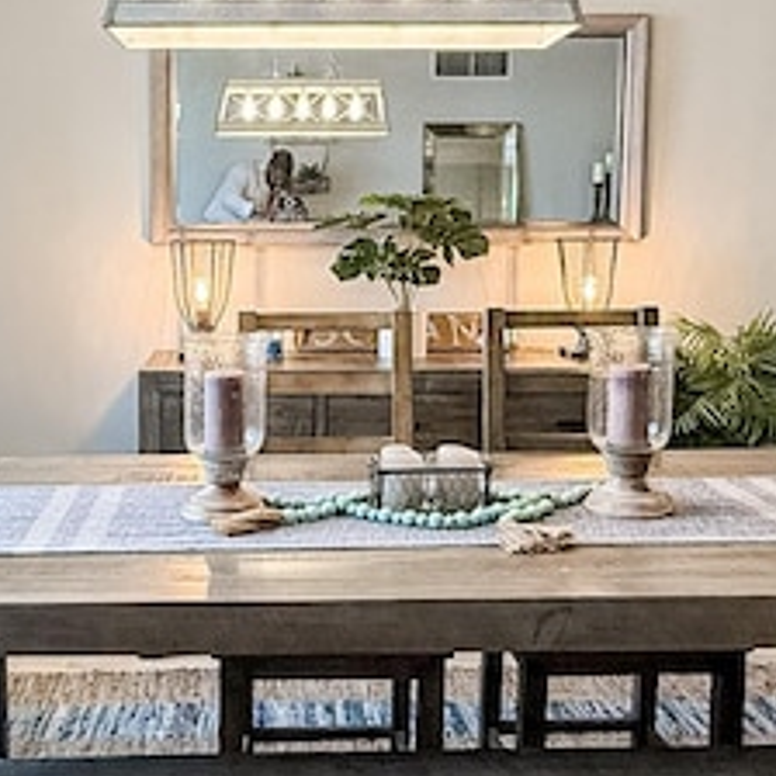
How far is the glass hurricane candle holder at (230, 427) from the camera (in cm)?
210.2
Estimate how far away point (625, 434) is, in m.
2.16
